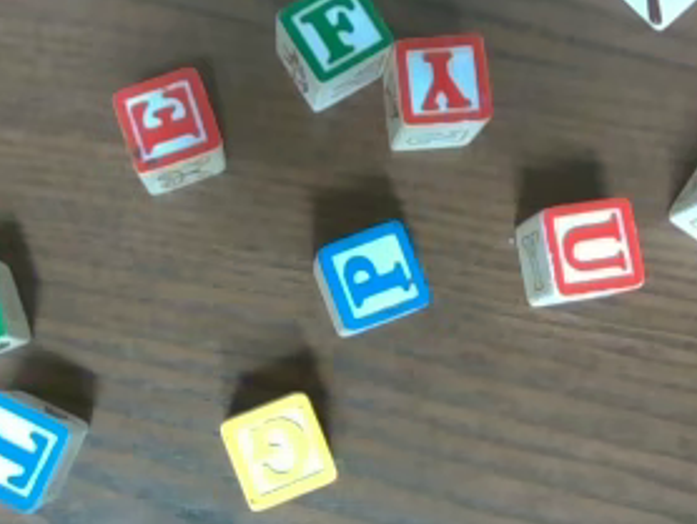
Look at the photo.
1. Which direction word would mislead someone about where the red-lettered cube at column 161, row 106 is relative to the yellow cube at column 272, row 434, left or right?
right
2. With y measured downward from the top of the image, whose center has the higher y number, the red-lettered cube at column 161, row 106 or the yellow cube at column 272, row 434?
the yellow cube
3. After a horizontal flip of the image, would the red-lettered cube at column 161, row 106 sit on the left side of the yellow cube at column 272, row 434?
no
